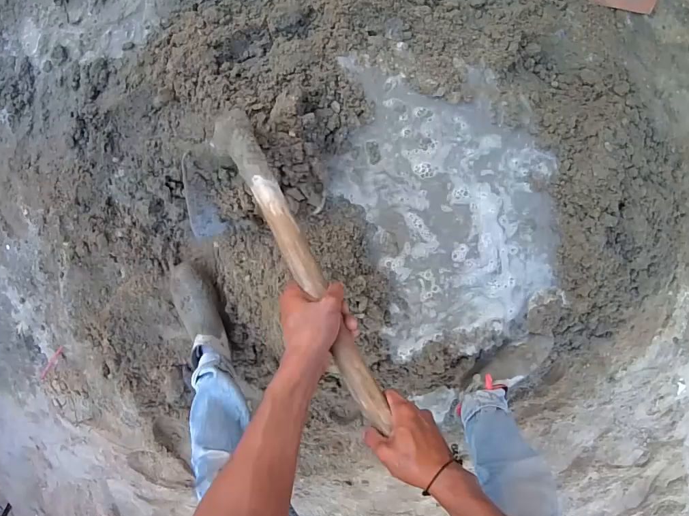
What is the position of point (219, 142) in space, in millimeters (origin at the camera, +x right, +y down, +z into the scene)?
(-199, -186, 633)

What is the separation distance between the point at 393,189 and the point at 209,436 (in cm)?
57.2

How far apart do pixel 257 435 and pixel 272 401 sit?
0.128 ft

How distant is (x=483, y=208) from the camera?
812 millimetres

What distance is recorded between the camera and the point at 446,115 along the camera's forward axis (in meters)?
0.763

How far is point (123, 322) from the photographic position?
1.000 meters

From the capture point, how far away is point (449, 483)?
0.366m

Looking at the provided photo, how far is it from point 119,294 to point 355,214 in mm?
658

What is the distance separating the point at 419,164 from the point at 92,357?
40.32 inches

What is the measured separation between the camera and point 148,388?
1.038 meters

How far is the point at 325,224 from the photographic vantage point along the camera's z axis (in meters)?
0.779

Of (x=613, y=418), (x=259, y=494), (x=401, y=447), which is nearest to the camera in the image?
(x=259, y=494)

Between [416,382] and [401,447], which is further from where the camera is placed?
[416,382]

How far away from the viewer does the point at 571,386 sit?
1007 millimetres

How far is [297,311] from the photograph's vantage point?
1.592ft

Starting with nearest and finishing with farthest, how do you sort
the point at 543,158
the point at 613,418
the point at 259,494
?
the point at 259,494 < the point at 543,158 < the point at 613,418

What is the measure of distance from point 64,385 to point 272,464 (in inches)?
42.44

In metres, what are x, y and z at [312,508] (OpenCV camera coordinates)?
(-0.110, 0.824, 1.205)

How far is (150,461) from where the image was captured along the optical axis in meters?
1.125

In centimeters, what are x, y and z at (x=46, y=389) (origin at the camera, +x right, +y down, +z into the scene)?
(-102.4, 41.9, 111.2)

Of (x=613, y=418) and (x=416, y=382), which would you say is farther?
(x=613, y=418)

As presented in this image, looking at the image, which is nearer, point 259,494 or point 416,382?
point 259,494

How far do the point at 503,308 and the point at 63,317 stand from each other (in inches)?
46.92
